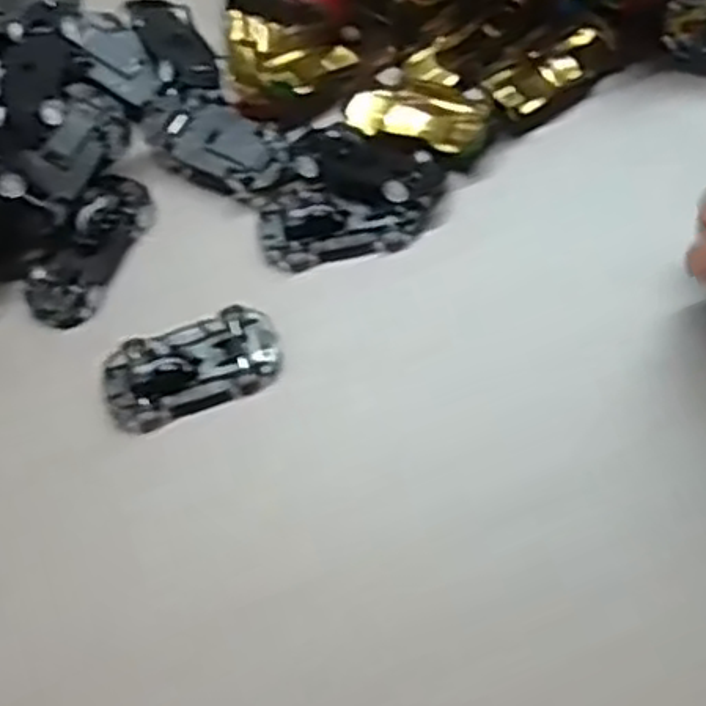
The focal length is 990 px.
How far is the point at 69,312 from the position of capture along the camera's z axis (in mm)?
398

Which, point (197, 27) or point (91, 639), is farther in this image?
point (197, 27)

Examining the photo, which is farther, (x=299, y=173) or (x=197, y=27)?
(x=197, y=27)

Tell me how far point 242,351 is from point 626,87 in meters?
0.20

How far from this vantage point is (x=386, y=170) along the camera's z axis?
0.40 meters

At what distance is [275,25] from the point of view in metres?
0.45

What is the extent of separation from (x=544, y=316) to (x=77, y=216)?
0.620ft

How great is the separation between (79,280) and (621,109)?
0.23 metres

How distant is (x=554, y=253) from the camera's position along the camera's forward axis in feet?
1.24

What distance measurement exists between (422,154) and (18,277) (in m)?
0.17

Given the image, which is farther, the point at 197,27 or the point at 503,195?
the point at 197,27

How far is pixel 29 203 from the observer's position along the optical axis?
15.58 inches

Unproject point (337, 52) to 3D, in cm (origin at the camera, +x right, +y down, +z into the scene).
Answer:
(-0.7, -13.4, 43.2)

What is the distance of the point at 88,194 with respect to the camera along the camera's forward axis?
410 mm

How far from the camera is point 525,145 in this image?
0.40 metres

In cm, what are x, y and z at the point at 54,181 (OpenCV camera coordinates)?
(-11.8, -6.9, 39.9)

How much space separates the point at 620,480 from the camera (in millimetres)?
366

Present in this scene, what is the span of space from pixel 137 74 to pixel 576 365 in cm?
22.5

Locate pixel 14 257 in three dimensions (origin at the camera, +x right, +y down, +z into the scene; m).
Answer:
(-0.135, -0.040, 0.411)

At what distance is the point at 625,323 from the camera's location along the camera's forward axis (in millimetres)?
361

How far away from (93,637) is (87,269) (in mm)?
140
